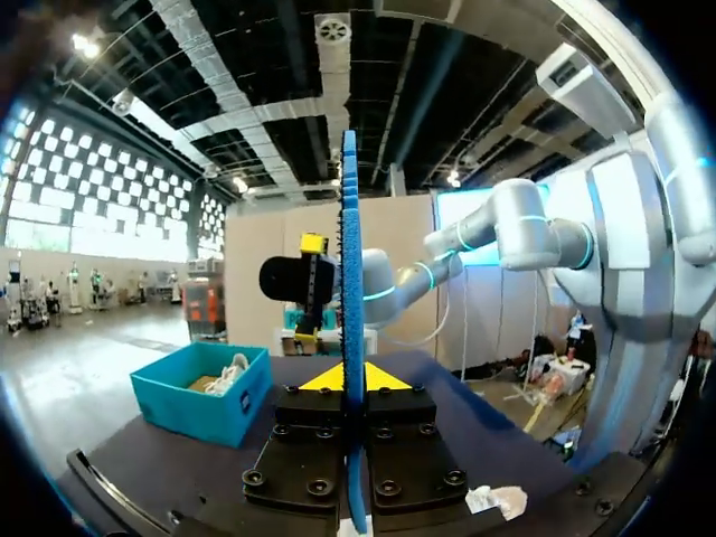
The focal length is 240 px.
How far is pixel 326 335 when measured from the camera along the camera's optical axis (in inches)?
71.63

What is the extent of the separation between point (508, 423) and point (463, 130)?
20.911ft

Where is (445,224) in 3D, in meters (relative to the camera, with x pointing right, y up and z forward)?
(0.791, 0.438, 1.950)

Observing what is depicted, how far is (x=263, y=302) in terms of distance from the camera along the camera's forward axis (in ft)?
8.207

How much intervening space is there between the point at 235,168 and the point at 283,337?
6.870 m

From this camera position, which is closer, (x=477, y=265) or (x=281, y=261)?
(x=281, y=261)

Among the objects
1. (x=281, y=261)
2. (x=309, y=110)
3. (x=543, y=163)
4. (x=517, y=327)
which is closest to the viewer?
(x=281, y=261)

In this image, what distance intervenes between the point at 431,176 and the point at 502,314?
5865 mm

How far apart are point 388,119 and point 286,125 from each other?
2.555 meters

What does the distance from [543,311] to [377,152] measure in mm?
5957

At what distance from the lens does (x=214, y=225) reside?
22.664ft

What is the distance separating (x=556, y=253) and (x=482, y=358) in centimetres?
238.0

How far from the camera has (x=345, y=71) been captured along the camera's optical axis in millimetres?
3140

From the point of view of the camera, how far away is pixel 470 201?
1.792 m

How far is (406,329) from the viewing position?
87.67 inches

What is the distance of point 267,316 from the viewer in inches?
98.22

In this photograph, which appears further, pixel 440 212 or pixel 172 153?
pixel 172 153

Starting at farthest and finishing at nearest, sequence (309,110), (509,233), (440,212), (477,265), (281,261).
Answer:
1. (309,110)
2. (440,212)
3. (477,265)
4. (509,233)
5. (281,261)

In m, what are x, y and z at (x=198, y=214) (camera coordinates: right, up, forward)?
(-5.224, 1.988, 6.427)

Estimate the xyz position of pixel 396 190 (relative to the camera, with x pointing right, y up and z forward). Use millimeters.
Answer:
(1171, 2401, 6464)

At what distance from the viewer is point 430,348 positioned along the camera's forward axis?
224.6 cm

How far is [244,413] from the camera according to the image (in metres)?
0.442

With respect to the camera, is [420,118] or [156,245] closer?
[420,118]
